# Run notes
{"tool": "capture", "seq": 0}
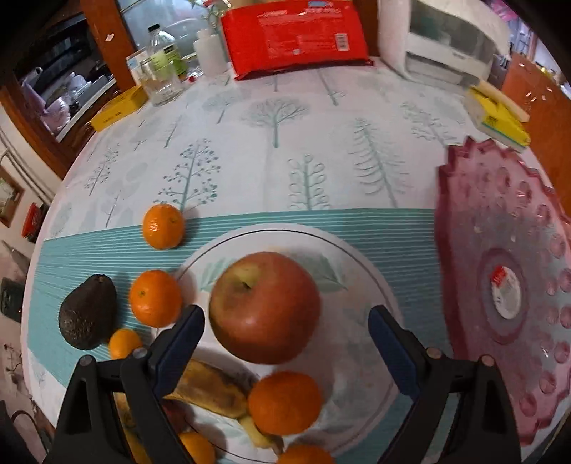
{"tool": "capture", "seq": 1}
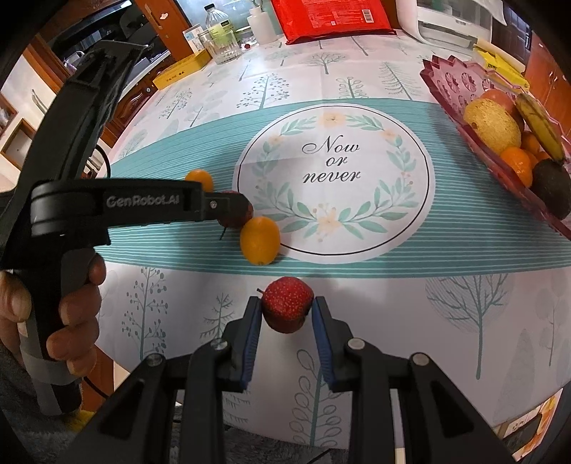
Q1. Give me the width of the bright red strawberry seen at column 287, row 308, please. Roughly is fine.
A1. Around 0.03 metres.

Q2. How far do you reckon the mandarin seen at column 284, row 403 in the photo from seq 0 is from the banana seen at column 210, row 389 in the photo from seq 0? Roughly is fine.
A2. Around 0.05 metres.

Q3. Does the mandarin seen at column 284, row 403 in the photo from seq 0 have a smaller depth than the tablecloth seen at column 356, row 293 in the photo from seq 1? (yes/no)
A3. Yes.

